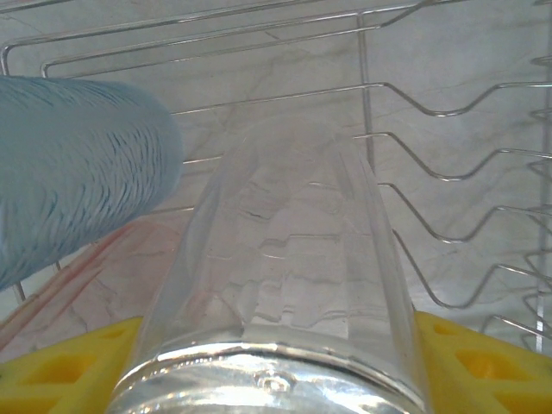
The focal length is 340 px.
the blue cup seen at [78, 190] z-depth - 11.4 centimeters
point [134, 245] z-depth - 25.4 centimeters
point [475, 233] z-depth - 24.6 centimeters
point [391, 94] z-depth - 22.5 centimeters
point [378, 150] z-depth - 23.4 centimeters
